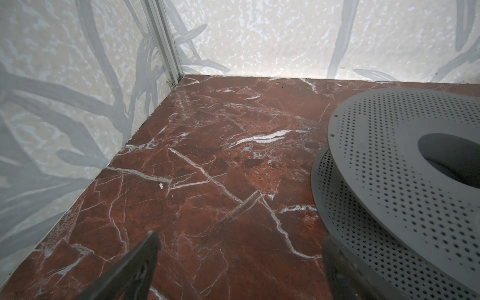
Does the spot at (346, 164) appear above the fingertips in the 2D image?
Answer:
yes
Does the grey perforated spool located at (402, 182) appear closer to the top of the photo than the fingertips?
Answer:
yes
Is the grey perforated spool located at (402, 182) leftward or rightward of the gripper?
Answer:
right
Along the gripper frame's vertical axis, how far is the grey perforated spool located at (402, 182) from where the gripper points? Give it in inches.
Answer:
0.5 inches up
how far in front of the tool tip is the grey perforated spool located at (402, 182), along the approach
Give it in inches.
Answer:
about 1.5 inches
